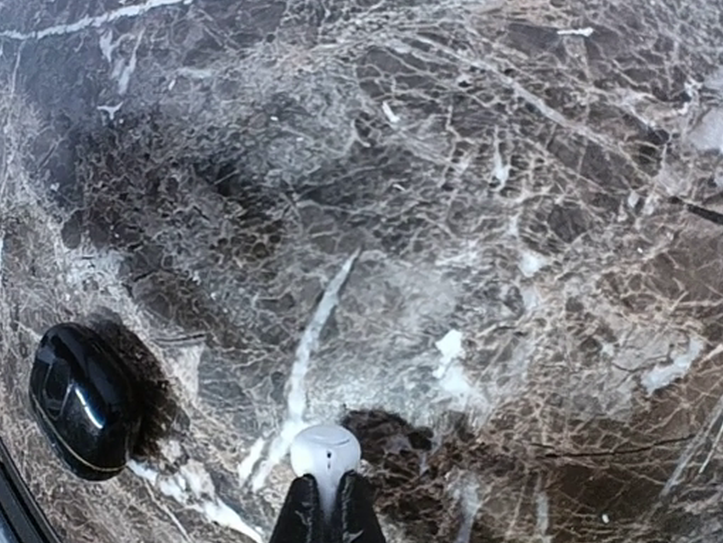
Need the farther of the point at (10,511) and the point at (424,51) from the camera.
[1] the point at (10,511)
[2] the point at (424,51)
Answer: [1]
I want to know how far the point at (607,122) is from the point at (424,51).
[1] 2 cm
[2] 3 cm
[3] 5 cm
Answer: [3]
quick check: the point at (176,87) or the point at (461,209) closer to cam?
[1] the point at (461,209)
[2] the point at (176,87)
Answer: [1]
